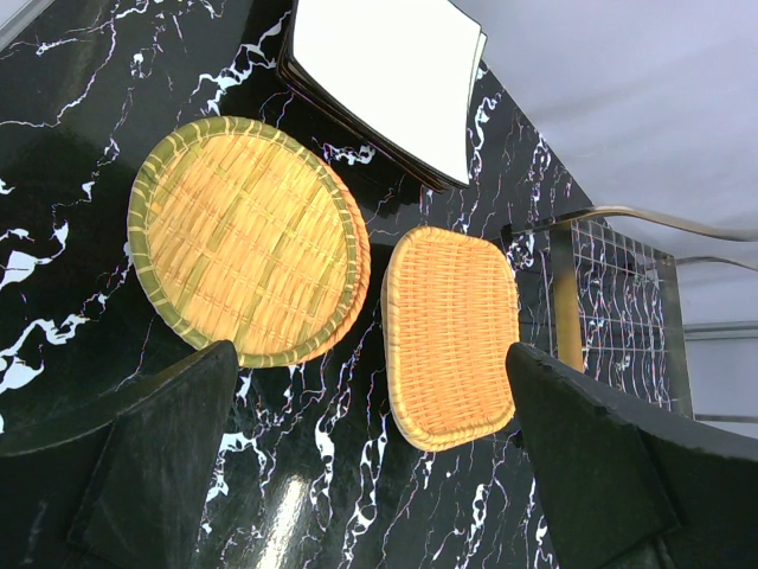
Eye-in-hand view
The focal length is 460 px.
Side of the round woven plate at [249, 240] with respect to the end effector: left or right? Left
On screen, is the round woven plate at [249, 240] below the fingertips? No
